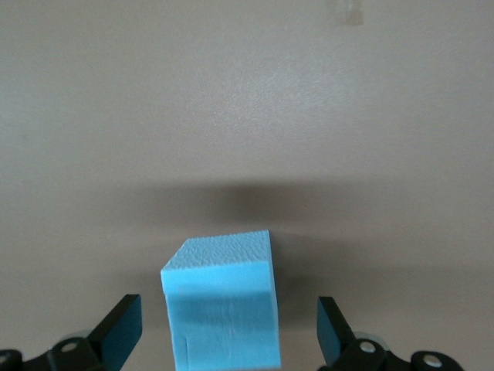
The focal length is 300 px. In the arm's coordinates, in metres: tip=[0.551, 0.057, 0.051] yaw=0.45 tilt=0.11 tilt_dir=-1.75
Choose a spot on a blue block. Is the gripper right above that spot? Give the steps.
Blue block: pixel (221, 309)
Where the gripper would land: (230, 302)
Offset right in the image ≈ -0.002 m
Offset up in the image ≈ 0.004 m
Image right, in the arm's axes = (cos(yaw), sin(yaw)) = (cos(0.45), sin(0.45)) = (0.900, 0.435)
Image up, in the arm's axes = (-sin(yaw), cos(yaw)) = (-0.435, 0.900)
Move = offset right * image right + offset up * image up = -0.002 * (0.900, 0.435) + 0.004 * (-0.435, 0.900) = (-0.004, 0.003) m
New position = tip + move = (0.551, 0.057) + (-0.004, 0.003) = (0.547, 0.060) m
Distance to move = sqrt((-0.004)^2 + 0.003^2) = 0.005 m
Lined up (within 0.02 m)? 0.005 < 0.02, so yes
